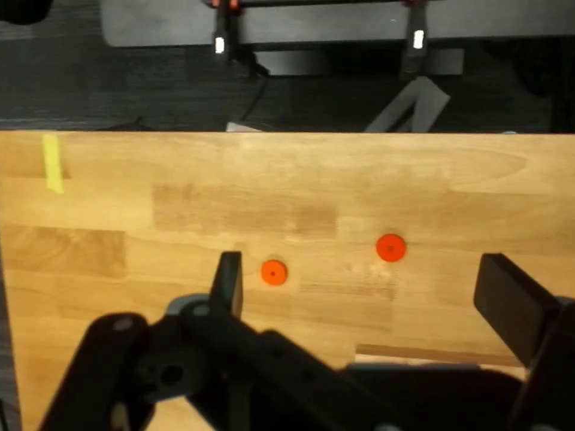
How far from the camera would you say the slightly wider red-orange disc located at (390, 248) is? [cm] Say it as you would aloud.
Answer:
Fifty-eight centimetres
Do you think pixel (332, 405) or pixel (4, 50) is closer to the camera?
Answer:
Pixel (332, 405)
What's the straight distance from pixel (233, 129) over to the slightly wider red-orange disc located at (390, 248)? [cm] Say it as you would aloud.
Answer:
Fifty-seven centimetres
Okay, how far behind pixel (444, 28) does pixel (412, 91) sit? [cm] Say it as you would aloud.
Answer:
Seventy-one centimetres
please estimate depth for pixel (560, 328)
[cm] Say it as you would aloud.
Answer:
Ten centimetres
